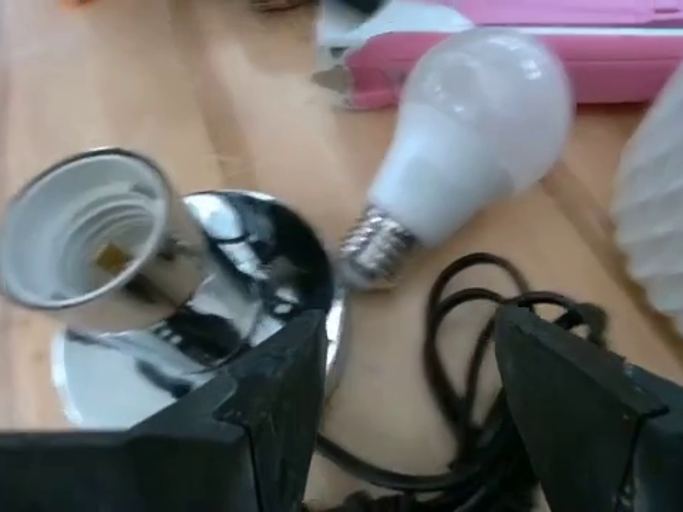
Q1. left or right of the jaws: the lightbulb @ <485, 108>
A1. right

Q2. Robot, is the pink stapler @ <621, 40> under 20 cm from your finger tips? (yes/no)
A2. yes

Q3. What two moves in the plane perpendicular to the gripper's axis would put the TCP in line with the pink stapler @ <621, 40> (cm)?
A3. right: 8.4 cm, then up: 7.0 cm

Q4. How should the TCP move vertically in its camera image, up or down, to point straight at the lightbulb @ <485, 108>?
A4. up

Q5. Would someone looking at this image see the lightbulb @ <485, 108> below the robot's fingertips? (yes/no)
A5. no

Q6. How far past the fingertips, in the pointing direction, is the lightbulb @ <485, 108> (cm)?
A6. ~5.3 cm

